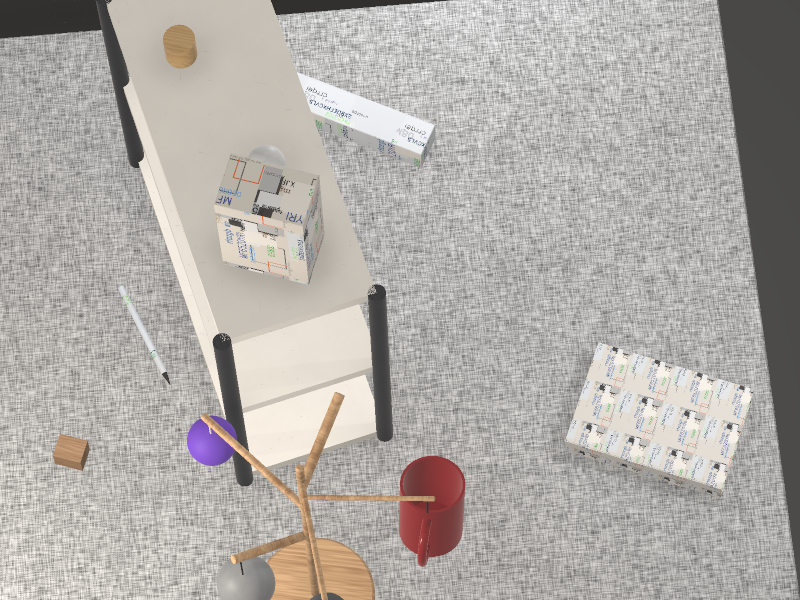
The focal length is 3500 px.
**Question:** Camera distance of pixel x=792, y=450?
**Answer:** Around 16.1 ft.

**Question:** Kindly provide the distance between the box seen at x=269, y=218 and the block seen at x=71, y=452.
**Answer:** Around 2.1 ft.

**Question:** Looking at this photo, would you say pixel x=138, y=200 is nearer to the camera than the box seen at x=269, y=218? Reply YES or NO.
**Answer:** NO.

**Question:** Quick check: how far is the book seen at x=659, y=420 from pixel x=789, y=207?
**Answer:** Around 3.1 ft.

**Question:** Estimate the true distance between the ball seen at x=247, y=583 and pixel x=138, y=200.
**Answer:** Around 2.0 ft.

**Question:** Tell me the distance between the camera and the block seen at x=71, y=452.
**Answer:** Around 13.8 ft.

**Question:** Guess how far the ball seen at x=247, y=583 is from the lens.
**Answer:** Around 13.0 ft.

